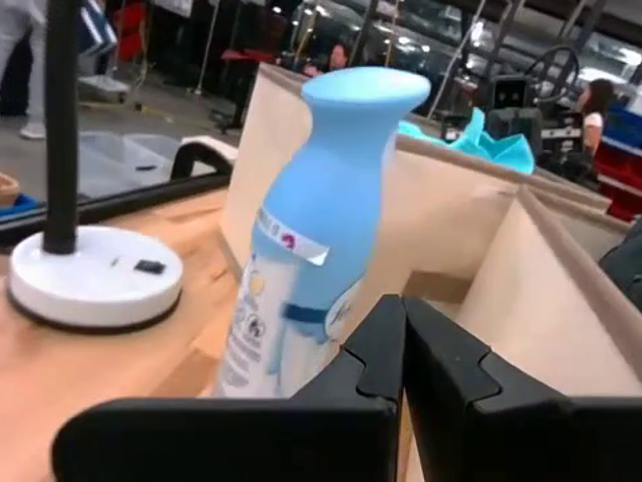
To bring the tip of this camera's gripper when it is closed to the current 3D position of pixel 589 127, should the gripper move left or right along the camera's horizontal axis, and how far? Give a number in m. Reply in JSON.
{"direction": "right", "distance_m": 0.324}

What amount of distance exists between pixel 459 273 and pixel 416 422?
0.929ft

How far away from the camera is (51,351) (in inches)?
12.29

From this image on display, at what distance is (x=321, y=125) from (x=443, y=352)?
131mm

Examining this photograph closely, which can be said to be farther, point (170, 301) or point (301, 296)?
point (170, 301)

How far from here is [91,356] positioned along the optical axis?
316 mm

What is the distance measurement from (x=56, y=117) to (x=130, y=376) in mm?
193

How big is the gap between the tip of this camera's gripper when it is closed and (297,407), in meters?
0.08

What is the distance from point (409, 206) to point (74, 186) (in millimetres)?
264

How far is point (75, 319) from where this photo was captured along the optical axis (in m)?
0.33

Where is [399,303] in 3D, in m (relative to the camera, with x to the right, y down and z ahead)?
(0.018, 0.014, 0.097)

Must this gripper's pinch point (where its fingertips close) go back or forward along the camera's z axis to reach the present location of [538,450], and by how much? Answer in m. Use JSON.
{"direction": "back", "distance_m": 0.070}

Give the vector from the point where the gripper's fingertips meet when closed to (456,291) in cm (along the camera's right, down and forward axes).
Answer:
(9.4, 2.2, 24.7)

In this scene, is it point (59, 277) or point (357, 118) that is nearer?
point (357, 118)

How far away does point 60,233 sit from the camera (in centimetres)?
36.6

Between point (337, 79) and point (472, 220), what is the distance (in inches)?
7.73

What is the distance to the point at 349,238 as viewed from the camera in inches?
7.59

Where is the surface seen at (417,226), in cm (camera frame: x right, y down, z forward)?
(7.6, -1.1, 33.4)

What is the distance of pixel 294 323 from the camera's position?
20.8 cm

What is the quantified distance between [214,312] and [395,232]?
0.18 metres

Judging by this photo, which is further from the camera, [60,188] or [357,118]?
[60,188]

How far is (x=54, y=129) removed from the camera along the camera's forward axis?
0.33 m

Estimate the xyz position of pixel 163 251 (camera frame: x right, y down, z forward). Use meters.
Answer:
(-0.148, 0.010, 0.424)

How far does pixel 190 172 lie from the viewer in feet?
2.36

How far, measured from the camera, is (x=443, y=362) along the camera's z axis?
0.07 metres
